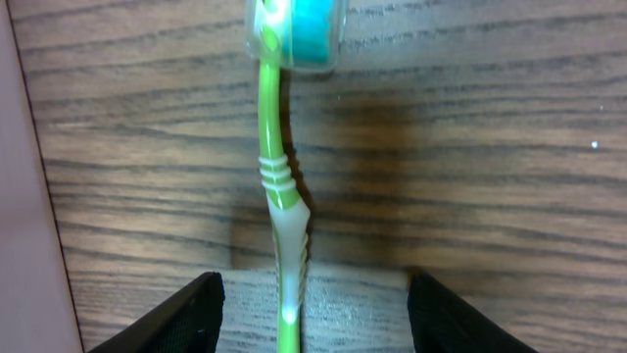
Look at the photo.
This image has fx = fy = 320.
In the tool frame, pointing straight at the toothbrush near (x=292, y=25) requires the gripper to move up.
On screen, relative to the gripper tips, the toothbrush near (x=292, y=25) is higher.
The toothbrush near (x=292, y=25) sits 0.07 metres from the gripper's fingertips.
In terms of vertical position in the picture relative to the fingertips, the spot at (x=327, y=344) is further down.
